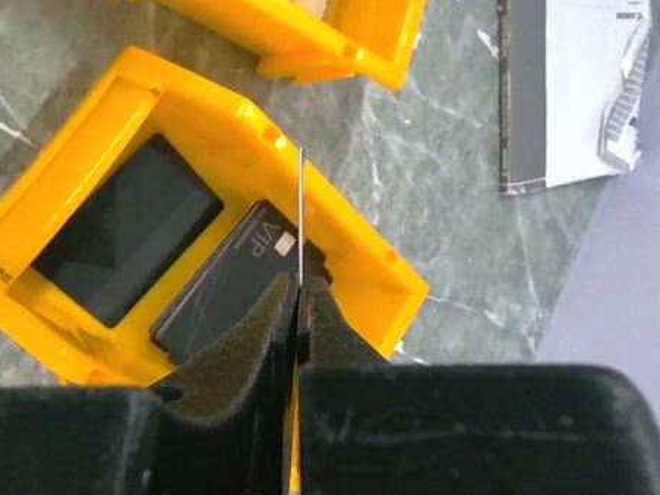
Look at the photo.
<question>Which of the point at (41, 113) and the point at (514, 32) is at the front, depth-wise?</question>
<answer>The point at (41, 113).</answer>
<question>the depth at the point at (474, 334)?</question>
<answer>18.0 inches.</answer>
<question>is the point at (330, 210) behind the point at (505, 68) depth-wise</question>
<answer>No.</answer>
